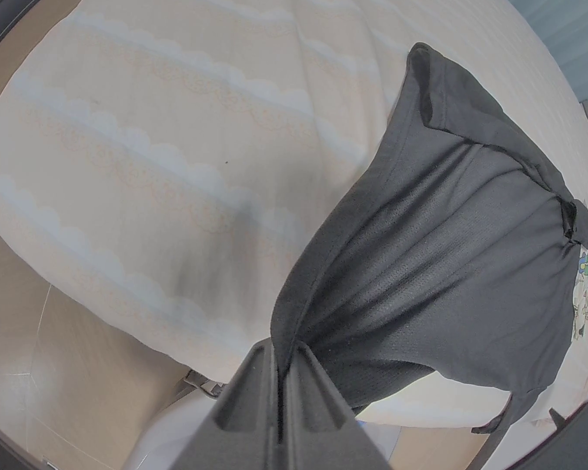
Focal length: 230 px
[request] How much is the distance from the point at 263,258 to the point at 148,106 (inches)?
[reply] 5.0
[request] Is the distance from the camera to the point at 414,48 greater than the distance to the point at 244,264?
[reply] Yep
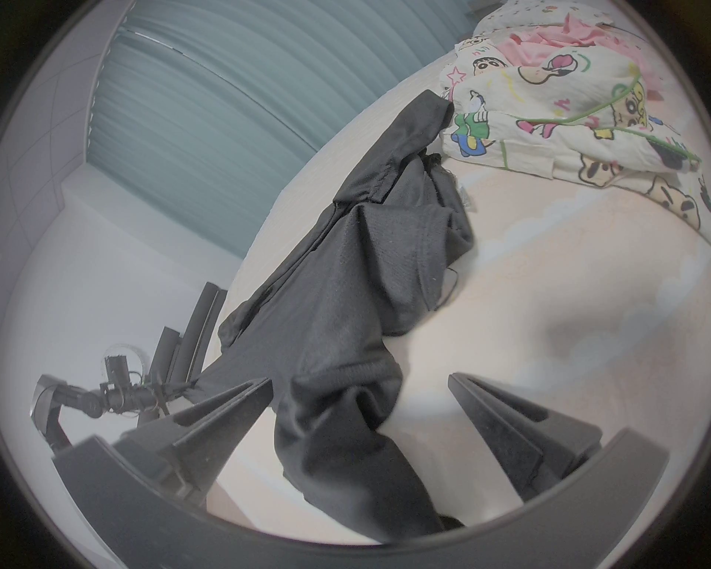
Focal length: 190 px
[request] How much is the distance from the point at 461,439 to the point at 340,282 (inches)?
[reply] 4.0
[request] Is the distance from the camera to the point at 499,195 greater than the distance to the point at 217,173?
[reply] Nope
